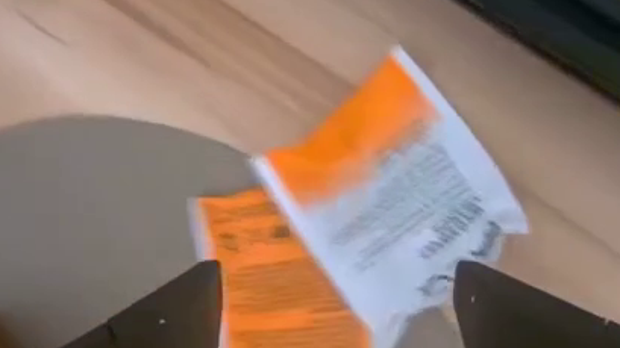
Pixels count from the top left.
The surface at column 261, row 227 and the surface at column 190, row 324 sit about 9.8 cm from each other.
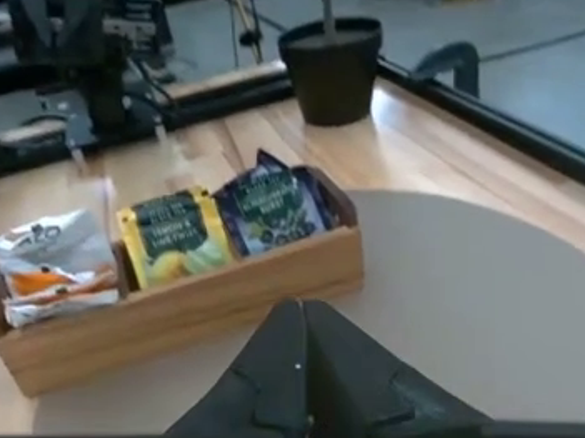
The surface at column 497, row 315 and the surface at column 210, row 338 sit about 18.6 cm from each other.
